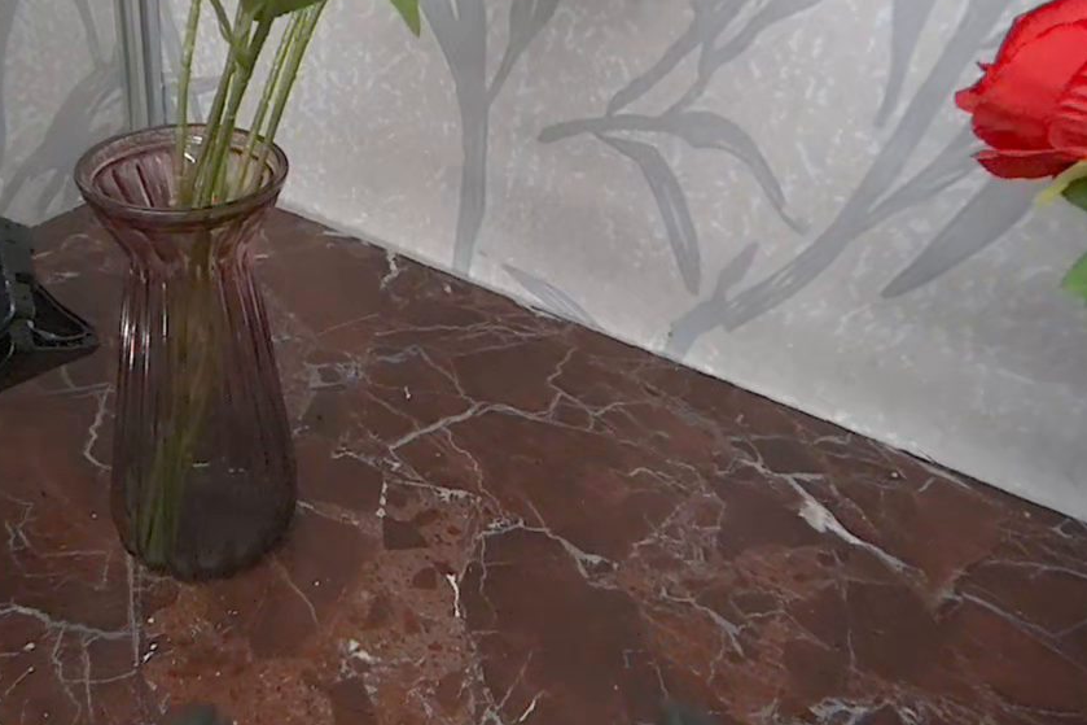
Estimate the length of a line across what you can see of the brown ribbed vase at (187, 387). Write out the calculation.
Real size ≈ 22.5 cm
Opposite edges: (180, 128), (193, 579)
Size in pixels = √((193 − 180)² + (579 − 128)²) = 451 px
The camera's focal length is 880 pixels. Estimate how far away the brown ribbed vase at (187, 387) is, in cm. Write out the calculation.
Distance from the camera = focal length × real size ÷ size in pixels = 880 × 22.5 ÷ 451 = 43.9 cm
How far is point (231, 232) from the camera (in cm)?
39.7
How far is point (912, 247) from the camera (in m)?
0.604
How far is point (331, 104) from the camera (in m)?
0.834
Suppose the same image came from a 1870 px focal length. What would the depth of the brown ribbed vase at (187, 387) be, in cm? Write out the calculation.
Distance from the camera = focal length × real size ÷ size in pixels = 1870 × 22.5 ÷ 451 = 93.3 cm
